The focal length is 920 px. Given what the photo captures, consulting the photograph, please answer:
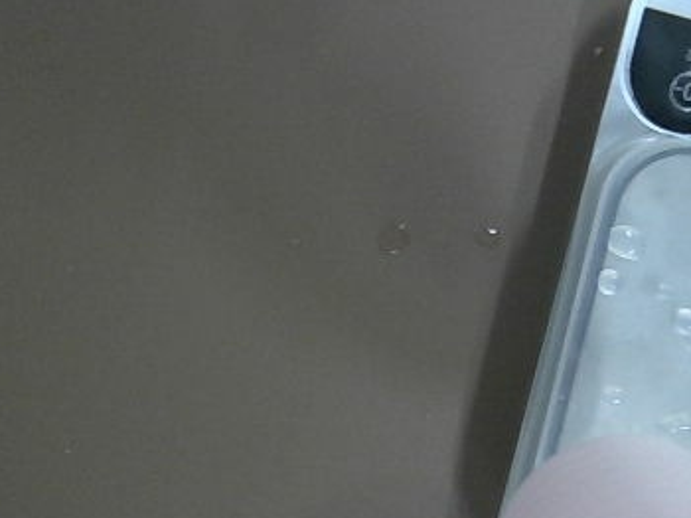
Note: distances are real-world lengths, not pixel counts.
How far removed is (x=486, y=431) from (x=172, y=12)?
0.162 m

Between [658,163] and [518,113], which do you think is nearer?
[658,163]

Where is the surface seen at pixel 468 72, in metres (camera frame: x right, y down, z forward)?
(0.038, -0.058, 0.283)

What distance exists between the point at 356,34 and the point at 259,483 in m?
0.144

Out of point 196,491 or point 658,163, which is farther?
point 196,491

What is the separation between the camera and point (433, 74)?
28.3 centimetres

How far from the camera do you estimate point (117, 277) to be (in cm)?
29.0

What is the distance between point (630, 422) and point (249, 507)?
0.123 meters

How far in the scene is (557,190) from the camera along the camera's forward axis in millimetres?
286

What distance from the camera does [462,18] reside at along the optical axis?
0.282 meters

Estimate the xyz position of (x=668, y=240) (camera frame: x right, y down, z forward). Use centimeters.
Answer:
(9.0, -0.5, 25.0)

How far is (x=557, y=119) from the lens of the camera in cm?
28.4

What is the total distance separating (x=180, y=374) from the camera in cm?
29.3

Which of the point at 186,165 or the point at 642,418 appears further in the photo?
the point at 186,165

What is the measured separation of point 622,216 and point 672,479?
0.082 meters

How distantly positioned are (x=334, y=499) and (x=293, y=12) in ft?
0.501

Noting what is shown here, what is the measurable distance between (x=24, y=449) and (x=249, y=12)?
0.495 feet

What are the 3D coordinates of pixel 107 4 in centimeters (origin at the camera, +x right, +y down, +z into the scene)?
(-7.0, -7.6, 28.2)

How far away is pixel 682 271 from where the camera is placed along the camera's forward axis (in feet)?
0.821

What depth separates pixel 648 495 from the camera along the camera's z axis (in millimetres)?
185

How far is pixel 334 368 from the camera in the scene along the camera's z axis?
0.292m
